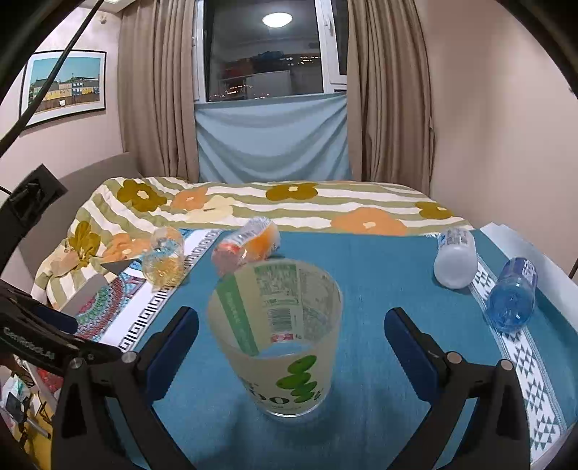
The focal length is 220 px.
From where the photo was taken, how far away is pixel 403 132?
117.7 centimetres

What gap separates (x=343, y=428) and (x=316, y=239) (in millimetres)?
279

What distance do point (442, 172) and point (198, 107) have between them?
5.494 ft

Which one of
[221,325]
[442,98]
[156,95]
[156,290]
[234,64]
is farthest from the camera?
[234,64]

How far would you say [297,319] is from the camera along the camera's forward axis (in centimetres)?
14.1

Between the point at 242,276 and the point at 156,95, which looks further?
the point at 156,95

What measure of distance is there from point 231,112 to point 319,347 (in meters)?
1.613

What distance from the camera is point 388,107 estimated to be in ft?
3.628

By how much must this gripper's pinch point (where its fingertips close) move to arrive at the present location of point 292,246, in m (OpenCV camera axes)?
(0.003, -0.037, 0.209)

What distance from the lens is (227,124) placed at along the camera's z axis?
134.6 centimetres

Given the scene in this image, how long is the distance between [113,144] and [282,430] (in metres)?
1.832

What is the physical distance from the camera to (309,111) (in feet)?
4.229

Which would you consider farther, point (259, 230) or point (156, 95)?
point (156, 95)

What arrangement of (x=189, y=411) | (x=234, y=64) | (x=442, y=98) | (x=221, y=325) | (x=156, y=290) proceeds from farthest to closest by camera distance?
(x=234, y=64) → (x=442, y=98) → (x=156, y=290) → (x=189, y=411) → (x=221, y=325)

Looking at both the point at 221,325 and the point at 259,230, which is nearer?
the point at 221,325

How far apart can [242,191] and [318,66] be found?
1.058 metres

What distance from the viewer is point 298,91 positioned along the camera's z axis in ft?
4.100

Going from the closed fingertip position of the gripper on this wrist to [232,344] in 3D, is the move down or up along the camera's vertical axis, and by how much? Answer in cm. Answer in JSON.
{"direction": "down", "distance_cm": 1.8}

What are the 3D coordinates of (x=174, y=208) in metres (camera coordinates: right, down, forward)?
(-0.609, -0.205, 1.053)

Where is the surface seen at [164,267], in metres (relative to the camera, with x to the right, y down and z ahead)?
(-0.160, 0.027, 0.251)

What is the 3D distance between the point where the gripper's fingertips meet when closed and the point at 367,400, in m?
0.100

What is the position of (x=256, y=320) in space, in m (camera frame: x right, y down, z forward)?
(-0.021, 0.046, 0.135)

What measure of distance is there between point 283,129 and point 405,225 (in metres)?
1.056

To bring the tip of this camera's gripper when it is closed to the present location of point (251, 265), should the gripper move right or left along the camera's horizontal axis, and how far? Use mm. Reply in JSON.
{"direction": "left", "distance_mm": 22}

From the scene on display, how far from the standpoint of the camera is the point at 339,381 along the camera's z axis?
151mm

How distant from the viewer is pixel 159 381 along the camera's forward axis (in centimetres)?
6.1

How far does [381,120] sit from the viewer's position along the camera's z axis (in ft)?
3.744
